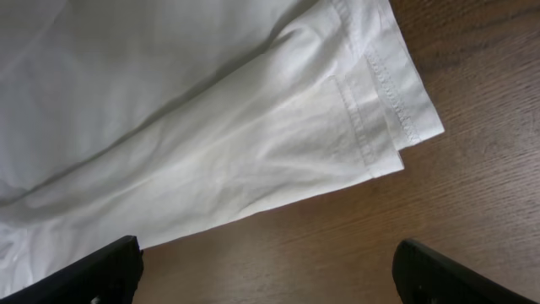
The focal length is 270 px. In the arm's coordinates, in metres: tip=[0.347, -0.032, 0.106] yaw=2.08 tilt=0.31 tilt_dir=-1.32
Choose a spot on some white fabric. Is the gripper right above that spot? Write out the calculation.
White fabric: at (271, 87)
Where the gripper would land: (316, 146)
Error right in the picture ≈ -0.034 m
Error up in the picture ≈ 0.041 m
Picture right, in the arm's axes = (cos(yaw), sin(yaw)) = (cos(2.08), sin(2.08)) = (-0.487, 0.873)
Picture up, in the arm's axes = (-sin(yaw), cos(yaw)) = (-0.873, -0.487)
Move = error right × picture right + error up × picture up = -0.034 × (-0.487, 0.873) + 0.041 × (-0.873, -0.487) = (-0.019, -0.050) m
Goal = tip + move = (0.347, -0.032) + (-0.019, -0.050) = (0.328, -0.082) m
Distance to move = √((-0.019)² + (-0.050)²) = 0.053 m
Lined up (within 0.02 m)? 0.053 ≥ 0.02, so no
